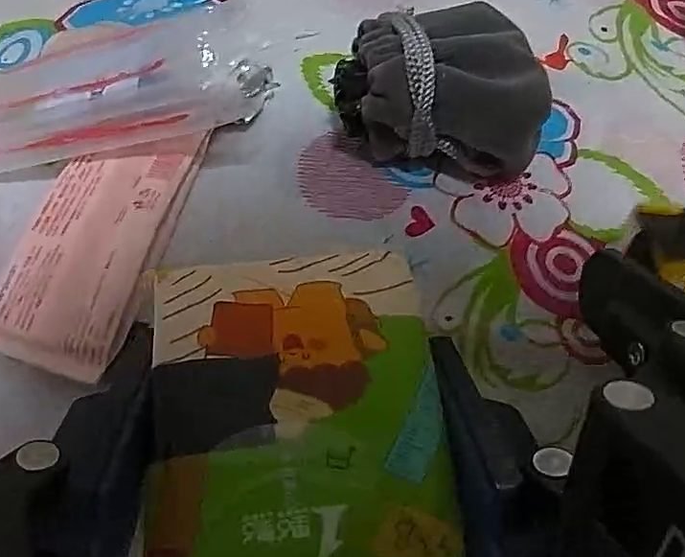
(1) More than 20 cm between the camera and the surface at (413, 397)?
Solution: no
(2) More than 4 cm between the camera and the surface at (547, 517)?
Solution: yes
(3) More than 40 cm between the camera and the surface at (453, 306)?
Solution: no
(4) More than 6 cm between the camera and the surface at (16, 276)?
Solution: yes
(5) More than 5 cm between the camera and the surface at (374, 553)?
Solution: yes
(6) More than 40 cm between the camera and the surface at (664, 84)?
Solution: no
